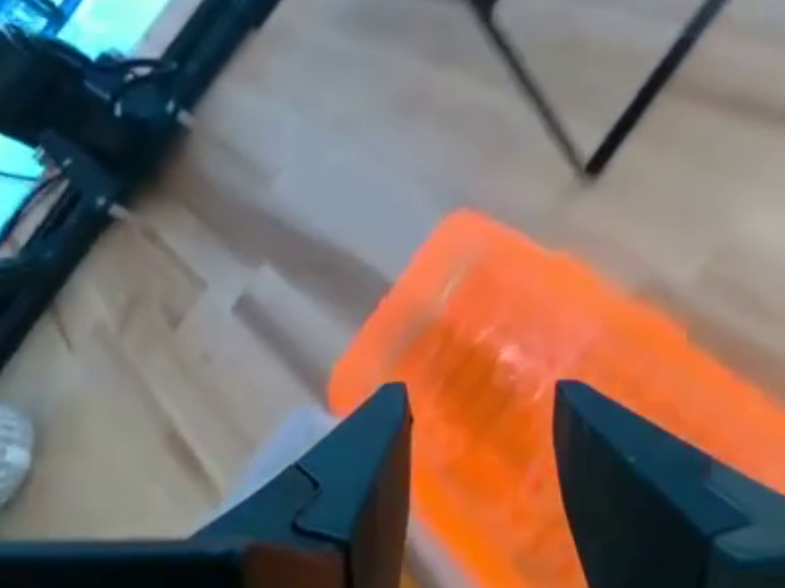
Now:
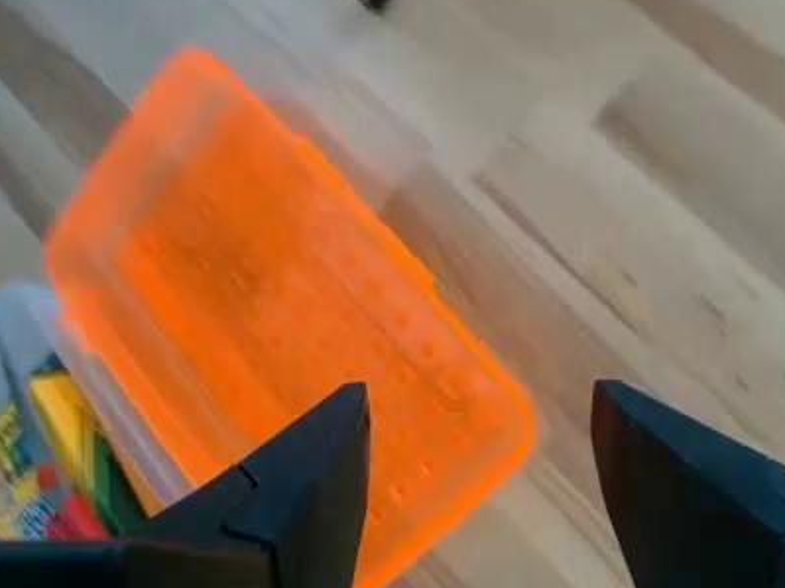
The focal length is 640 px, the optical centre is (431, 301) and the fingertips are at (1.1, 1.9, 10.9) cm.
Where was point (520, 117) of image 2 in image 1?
[727, 226]
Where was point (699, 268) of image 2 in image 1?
out of view
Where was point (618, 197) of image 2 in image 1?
out of view
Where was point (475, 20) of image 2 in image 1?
[674, 167]
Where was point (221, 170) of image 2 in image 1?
[481, 300]
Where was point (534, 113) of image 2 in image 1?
[739, 221]
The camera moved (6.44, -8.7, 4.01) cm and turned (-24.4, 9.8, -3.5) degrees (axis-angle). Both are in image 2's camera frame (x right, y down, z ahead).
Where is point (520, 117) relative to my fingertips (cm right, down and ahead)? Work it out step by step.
Same point in image 1: (727, 226)
Lens distortion: small
Corrected for the turn = (727, 226) rotated by (24.4, -9.8, 3.5) degrees = (647, -51)
Parallax in y = -51 - 117 = -168 px
Pixels from centre = -51 - 301 = -352 px
Depth = (focal length * move down - pixels from centre * move ahead) / parallax = (640 * (-8.7) - (-352) * 4.01) / (-168) = (-5568 - (-1411.52)) / (-168) = -4156.48 / (-168) = 24.7 cm
Right of the camera = (x - centre x) * depth / focal length = (520 - 431) * 24.7 / 640 = 3.4 cm
Down from the camera = (y - centre y) * depth / focal length = (117 - 301) * 24.7 / 640 = -7.1 cm
From the fingertips = (right, down, depth) - fingertips = (3.4, -7.1, 24.7) - (1.1, 1.9, 10.9) = (2.3, -9.0, 13.8) cm
Between the fingers? no
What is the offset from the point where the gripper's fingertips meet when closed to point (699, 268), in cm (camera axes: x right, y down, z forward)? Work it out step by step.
Same point in image 1: out of view, so can't triangulate
Depth: about 23.4 cm
Right of the camera = (x - centre x) * depth / focal length = (699 - 431) * 23.4 / 640 = 9.8 cm
Down from the camera = (y - centre y) * depth / focal length = (268 - 301) * 23.4 / 640 = -1.2 cm
From the fingertips = (right, down, depth) - fingertips = (9.8, -1.2, 23.4) - (1.1, 1.9, 10.9) = (8.7, -3.1, 12.5) cm
Between the fingers? no
